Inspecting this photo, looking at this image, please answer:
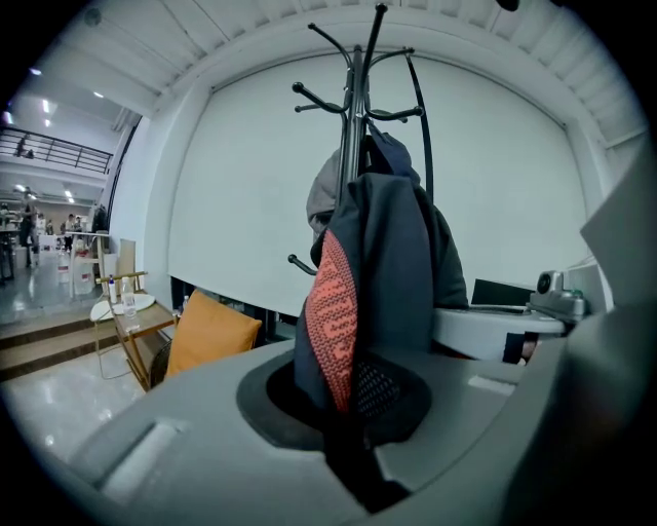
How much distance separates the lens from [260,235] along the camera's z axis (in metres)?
0.733

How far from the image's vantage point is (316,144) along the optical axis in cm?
66.6

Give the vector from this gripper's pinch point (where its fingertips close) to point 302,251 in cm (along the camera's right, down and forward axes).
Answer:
(-12.6, -9.5, 58.0)

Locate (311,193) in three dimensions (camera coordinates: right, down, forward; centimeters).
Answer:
(-3.7, -14.7, 32.3)

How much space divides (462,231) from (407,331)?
718mm

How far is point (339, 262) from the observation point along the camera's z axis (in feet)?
0.292

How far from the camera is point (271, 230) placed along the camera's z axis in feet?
2.363

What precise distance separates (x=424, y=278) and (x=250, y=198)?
2.868 feet

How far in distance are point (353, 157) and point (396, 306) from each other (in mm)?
258

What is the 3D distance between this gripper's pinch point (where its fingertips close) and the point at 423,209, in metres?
0.118

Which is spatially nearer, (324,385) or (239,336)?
(324,385)

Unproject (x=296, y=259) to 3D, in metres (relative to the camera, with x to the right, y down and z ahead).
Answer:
(-0.072, -0.002, 0.341)

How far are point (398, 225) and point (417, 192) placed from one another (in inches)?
1.44

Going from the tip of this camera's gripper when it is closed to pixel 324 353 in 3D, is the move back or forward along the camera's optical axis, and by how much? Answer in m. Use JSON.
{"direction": "back", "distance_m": 0.042}

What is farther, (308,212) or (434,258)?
(308,212)

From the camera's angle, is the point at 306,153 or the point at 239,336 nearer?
the point at 239,336

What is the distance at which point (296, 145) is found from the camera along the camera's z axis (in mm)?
688

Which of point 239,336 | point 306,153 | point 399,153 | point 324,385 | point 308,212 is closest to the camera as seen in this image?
point 324,385

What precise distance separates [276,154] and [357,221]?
866mm

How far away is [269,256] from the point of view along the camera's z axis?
72.4 centimetres

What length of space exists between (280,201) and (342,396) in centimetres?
77.2

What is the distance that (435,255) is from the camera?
0.111 meters

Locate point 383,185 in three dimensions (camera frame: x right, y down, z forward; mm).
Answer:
(42, -57, 107)

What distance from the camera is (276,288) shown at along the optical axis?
28.35 inches

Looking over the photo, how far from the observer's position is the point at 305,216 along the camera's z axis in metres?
0.684

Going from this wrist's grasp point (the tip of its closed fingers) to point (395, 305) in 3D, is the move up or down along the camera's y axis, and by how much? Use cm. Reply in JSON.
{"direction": "up", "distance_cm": 2.2}

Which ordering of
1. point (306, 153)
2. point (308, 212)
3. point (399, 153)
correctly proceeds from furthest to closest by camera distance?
point (306, 153) → point (308, 212) → point (399, 153)
